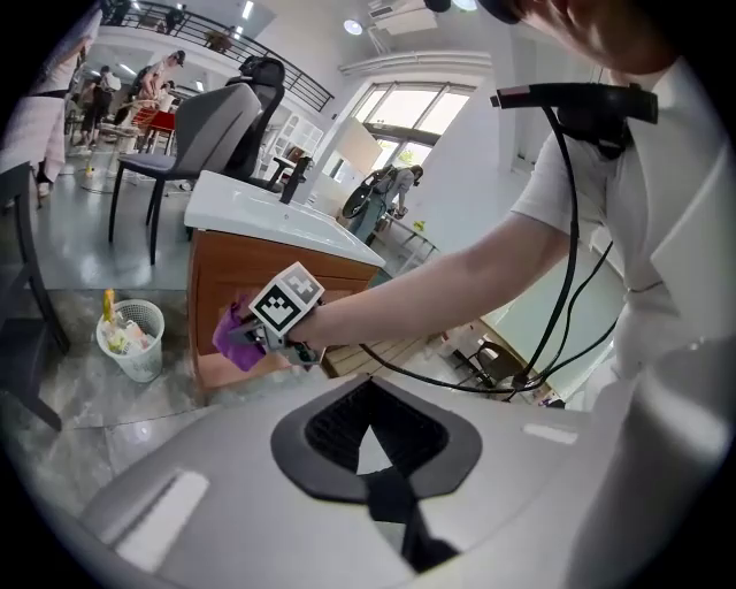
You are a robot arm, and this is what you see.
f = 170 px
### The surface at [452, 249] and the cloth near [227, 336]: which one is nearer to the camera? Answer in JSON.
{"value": "cloth near [227, 336]"}

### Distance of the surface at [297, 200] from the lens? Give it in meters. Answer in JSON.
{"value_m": 2.965}

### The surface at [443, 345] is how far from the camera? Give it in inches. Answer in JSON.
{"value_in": 88.8}

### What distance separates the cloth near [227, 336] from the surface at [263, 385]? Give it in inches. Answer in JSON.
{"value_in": 27.1}

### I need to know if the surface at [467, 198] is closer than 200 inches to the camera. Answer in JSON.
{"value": true}

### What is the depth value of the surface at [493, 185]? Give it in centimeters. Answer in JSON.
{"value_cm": 210.2}

